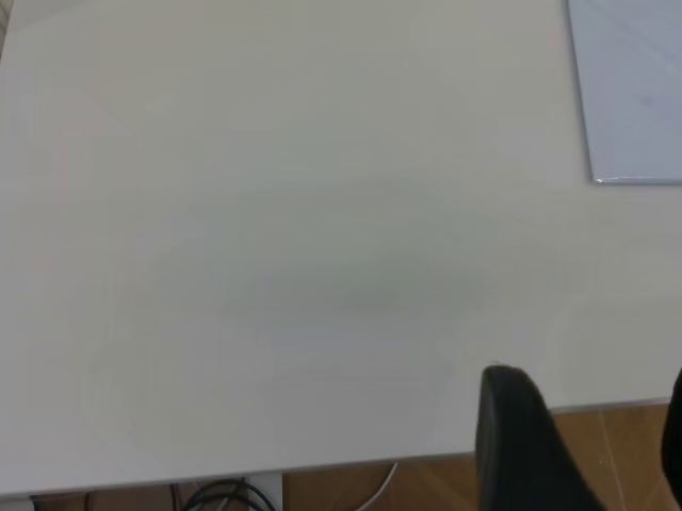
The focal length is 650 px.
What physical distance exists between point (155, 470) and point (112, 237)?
0.19 metres

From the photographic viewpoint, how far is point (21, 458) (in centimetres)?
44.4

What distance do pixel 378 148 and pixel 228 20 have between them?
0.20m

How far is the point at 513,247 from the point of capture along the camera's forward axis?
1.641 feet

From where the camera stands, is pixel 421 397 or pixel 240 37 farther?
pixel 240 37

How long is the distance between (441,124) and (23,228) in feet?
1.15

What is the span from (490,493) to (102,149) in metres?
0.54

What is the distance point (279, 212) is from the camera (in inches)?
20.60

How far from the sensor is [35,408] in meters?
0.46

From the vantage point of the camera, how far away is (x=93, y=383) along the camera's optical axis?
465mm

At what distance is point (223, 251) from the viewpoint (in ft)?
1.67

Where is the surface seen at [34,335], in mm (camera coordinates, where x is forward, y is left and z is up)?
(483, 230, -53)

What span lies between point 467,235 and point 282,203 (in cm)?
14.9

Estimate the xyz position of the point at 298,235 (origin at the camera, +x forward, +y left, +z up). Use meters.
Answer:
(0.513, 0.039, 0.022)

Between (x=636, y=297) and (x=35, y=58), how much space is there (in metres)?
0.56

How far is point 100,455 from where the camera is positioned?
442 millimetres

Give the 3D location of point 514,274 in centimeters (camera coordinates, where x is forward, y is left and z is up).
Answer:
(49.1, -12.4, -0.8)

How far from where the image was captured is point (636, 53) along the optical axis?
0.58 metres

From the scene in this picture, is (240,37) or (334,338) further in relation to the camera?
(240,37)

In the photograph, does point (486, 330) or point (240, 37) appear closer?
point (486, 330)

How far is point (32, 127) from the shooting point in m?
0.57
